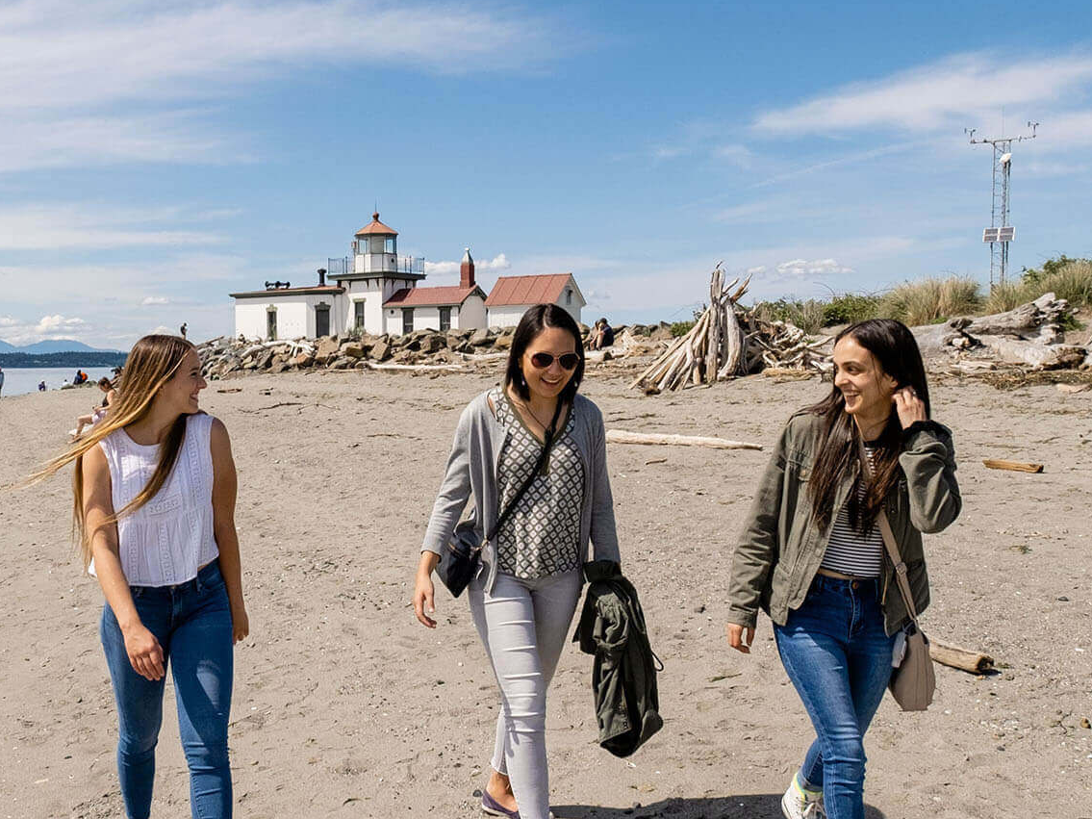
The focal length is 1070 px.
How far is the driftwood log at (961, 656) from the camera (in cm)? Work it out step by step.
Edges: (930, 649), (994, 667)
True size ≈ 35.4 cm
Apparent size = sqrt((994 - 930)^2 + (667 - 649)^2) = 66 px
Depth = focal length * true size / apparent size = 1070 * 35.4 / 66 = 573.9 cm
